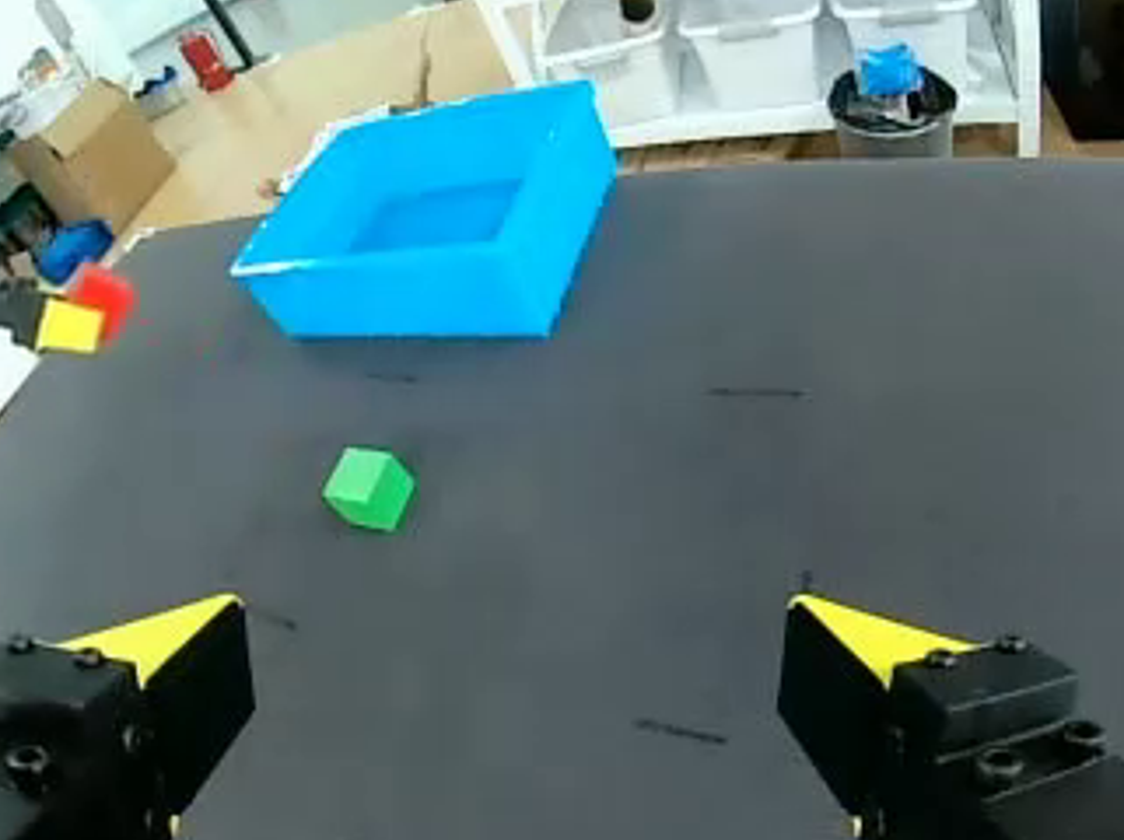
Prompt: How wide does the green cube measure? I need it in cm. Leave out the unit.
Response: 4.3

Prompt: Find the depth of the green cube. I need it in cm. Leave out the unit.
Response: 35.4

Prompt: What depth does the camera see the blue box at? I need it in cm. Leave out the unit.
Response: 54.3

